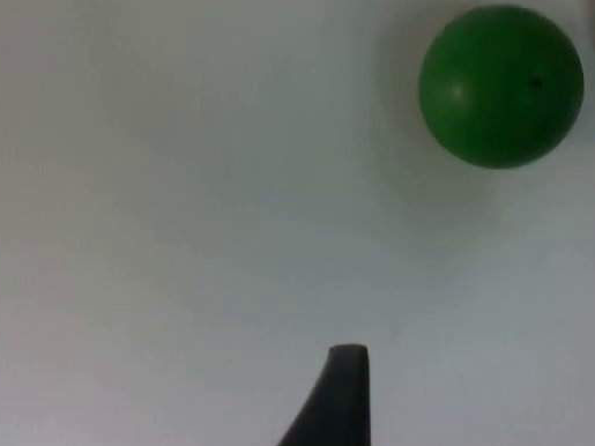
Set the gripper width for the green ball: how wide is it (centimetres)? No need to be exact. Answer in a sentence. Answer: The span of the green ball from edge to edge is 4 centimetres.
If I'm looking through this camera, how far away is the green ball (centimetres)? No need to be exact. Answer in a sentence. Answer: The green ball lies at roughly 18 centimetres from the camera.
